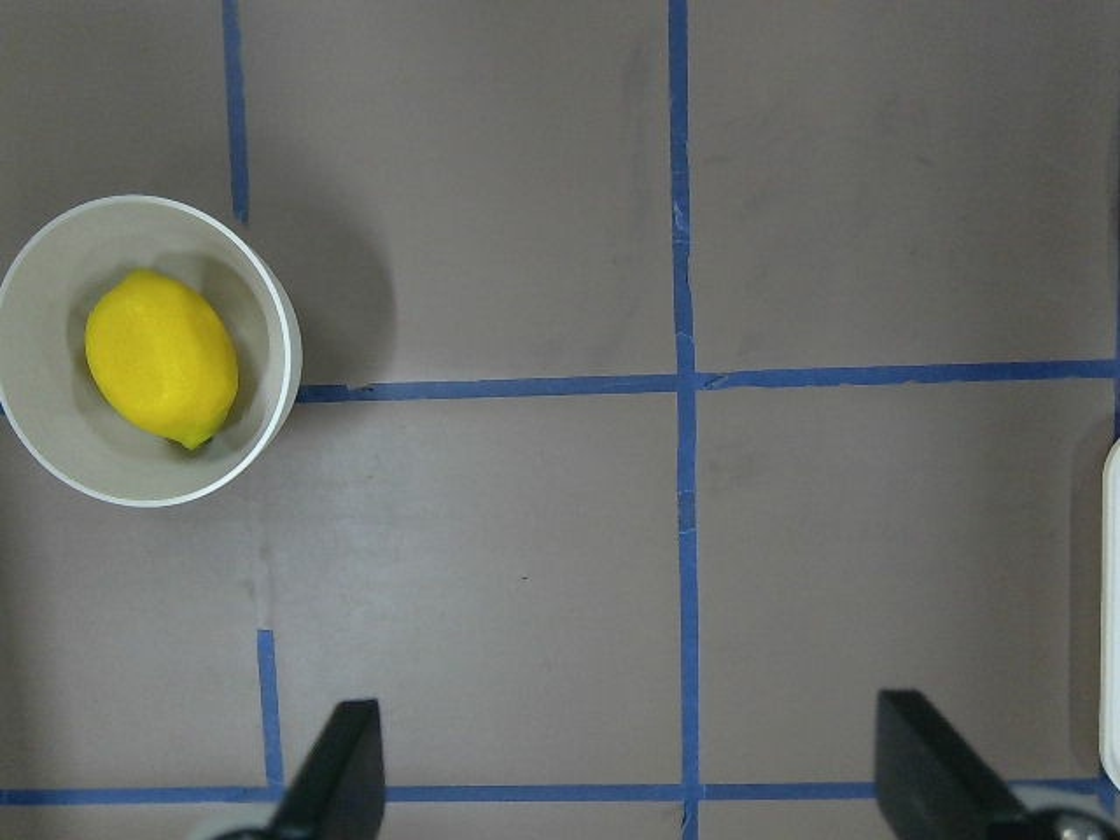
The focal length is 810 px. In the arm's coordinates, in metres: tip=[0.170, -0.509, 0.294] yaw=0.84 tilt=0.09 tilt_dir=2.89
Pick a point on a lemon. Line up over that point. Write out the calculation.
Lemon: pixel (163, 359)
Spot straight below the gripper: (610, 506)
Gap right in the picture ~ -0.220 m
Gap up in the picture ~ 0.087 m
Picture right, in the arm's axes = (cos(yaw), sin(yaw)) = (cos(0.84), sin(0.84)) = (0.667, 0.745)
Picture up, in the arm's axes = (-sin(yaw), cos(yaw)) = (-0.745, 0.667)
Move = gap right * picture right + gap up * picture up = -0.220 * (0.667, 0.745) + 0.087 * (-0.745, 0.667) = (-0.212, -0.106) m
Target = tip + move = (0.170, -0.509) + (-0.212, -0.106) = (-0.042, -0.615) m
Length of the move = sqrt((-0.212)**2 + (-0.106)**2) = 0.237 m
Lined up before moving (within 0.02 m)? 0.237 >= 0.02, so no
